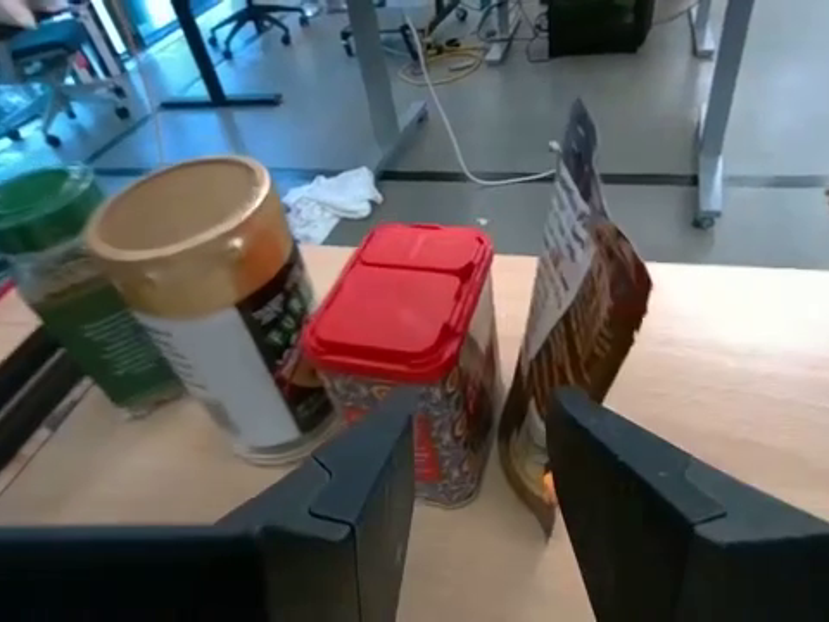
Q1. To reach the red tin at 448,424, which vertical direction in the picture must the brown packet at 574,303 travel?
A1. Down

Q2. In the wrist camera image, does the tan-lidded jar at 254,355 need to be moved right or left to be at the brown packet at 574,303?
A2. Right

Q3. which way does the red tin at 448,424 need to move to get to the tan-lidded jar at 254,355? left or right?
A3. Left

